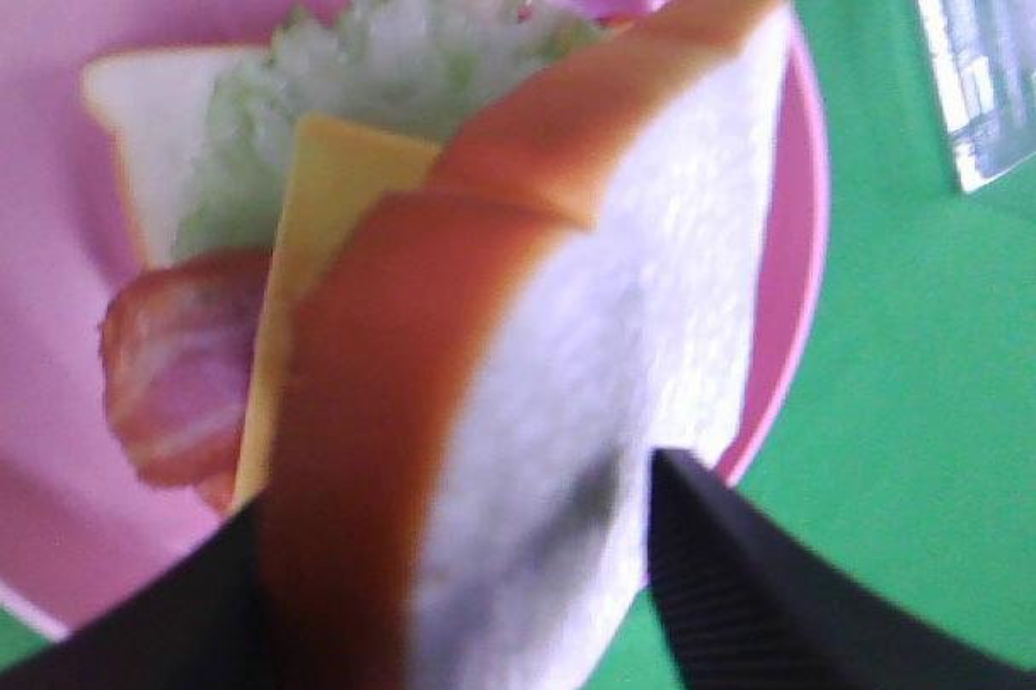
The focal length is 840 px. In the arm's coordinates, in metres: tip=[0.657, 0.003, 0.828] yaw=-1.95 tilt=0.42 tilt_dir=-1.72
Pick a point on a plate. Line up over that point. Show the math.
Plate: at (53, 527)
Spot straight below the gripper: (334, 329)
Offset right in the picture ≈ -0.060 m
Offset up in the picture ≈ -0.029 m
Picture right, in the arm's axes = (cos(yaw), sin(yaw)) = (cos(-1.95), sin(-1.95)) = (-0.370, -0.929)
Picture up, in the arm's axes = (-sin(yaw), cos(yaw)) = (0.929, -0.370)
Move = offset right * picture right + offset up * picture up = -0.060 * (-0.370, -0.929) + (-0.029) * (0.929, -0.370) = (-0.005, 0.066) m
Target = tip + move = (0.657, 0.003) + (-0.005, 0.066) = (0.652, 0.069) m
Length of the move = sqrt((-0.005)^2 + 0.066^2) = 0.066 m
Already lined up (within 0.02 m)? 0.066 >= 0.02, so no
